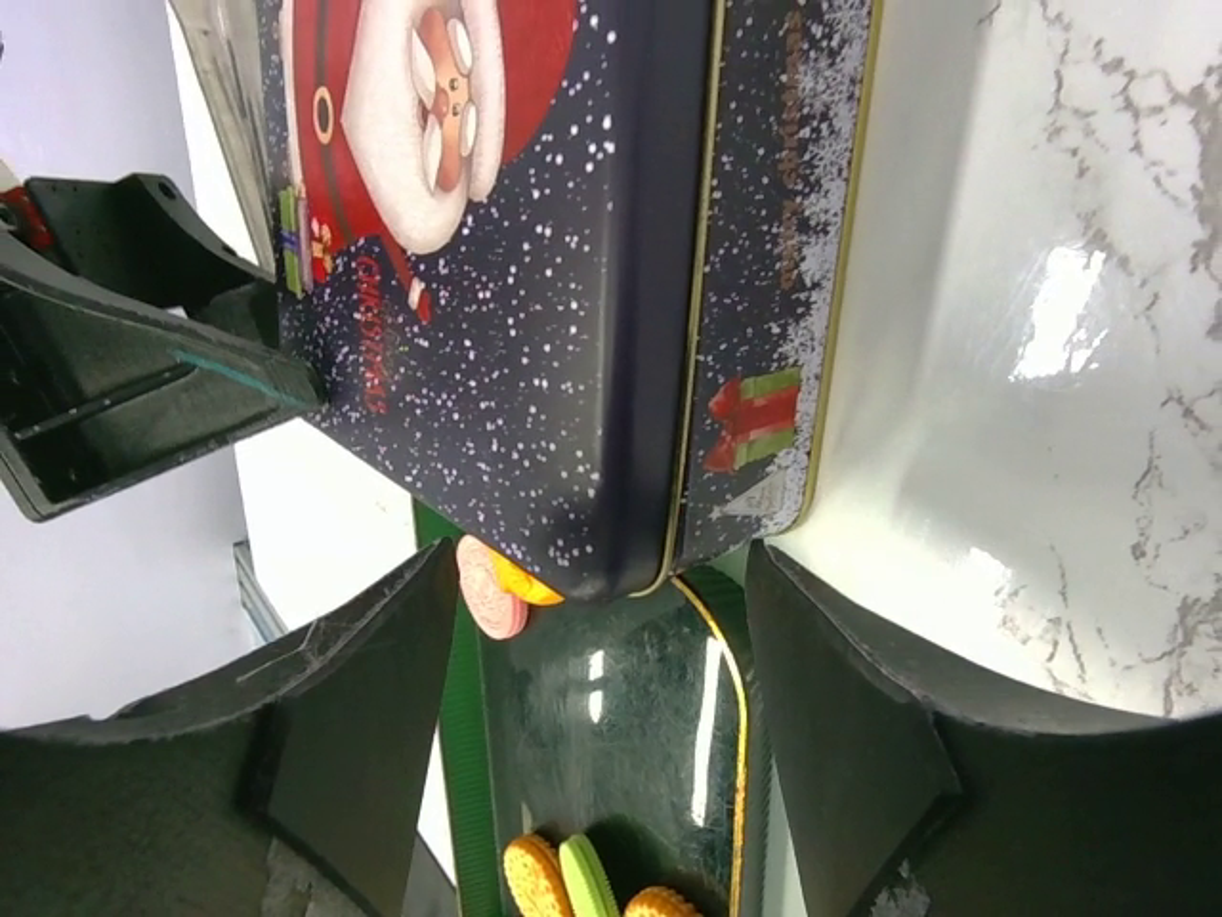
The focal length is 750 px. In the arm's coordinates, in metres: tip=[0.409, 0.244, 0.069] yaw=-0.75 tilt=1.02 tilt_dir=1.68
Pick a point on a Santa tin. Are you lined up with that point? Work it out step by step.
Santa tin: pixel (558, 214)
Going straight down, the gripper lands at: (597, 564)
Gap right in the picture ~ 0.003 m
Gap up in the picture ~ 0.066 m
Picture right, in the arm's axes = (cos(yaw), sin(yaw)) = (cos(-0.75), sin(-0.75)) = (0.732, -0.682)
Picture up, in the arm's axes = (-sin(yaw), cos(yaw)) = (0.682, 0.732)
Move = gap right * picture right + gap up * picture up = 0.003 * (0.732, -0.682) + 0.066 * (0.682, 0.732) = (0.047, 0.046) m
Goal = tip + move = (0.409, 0.244) + (0.047, 0.046) = (0.456, 0.290) m
Distance to move = sqrt(0.047**2 + 0.046**2) = 0.066 m
Lined up (within 0.02 m)? 0.066 >= 0.02, so no
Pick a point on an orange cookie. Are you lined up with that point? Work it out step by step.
Orange cookie: pixel (531, 864)
Going straight down, the gripper lands at: (597, 564)
Gap right in the picture ~ -0.113 m
Gap up in the picture ~ -0.191 m
Picture right, in the arm's axes = (cos(yaw), sin(yaw)) = (cos(-0.75), sin(-0.75)) = (0.732, -0.682)
Picture up, in the arm's axes = (-sin(yaw), cos(yaw)) = (0.682, 0.732)
Move = gap right * picture right + gap up * picture up = -0.113 * (0.732, -0.682) + (-0.191) * (0.682, 0.732) = (-0.213, -0.063) m
Goal = tip + move = (0.409, 0.244) + (-0.213, -0.063) = (0.196, 0.181) m
Distance to move = sqrt((-0.213)**2 + (-0.063)**2) = 0.222 m
Lined up (within 0.02 m)? 0.222 >= 0.02, so no
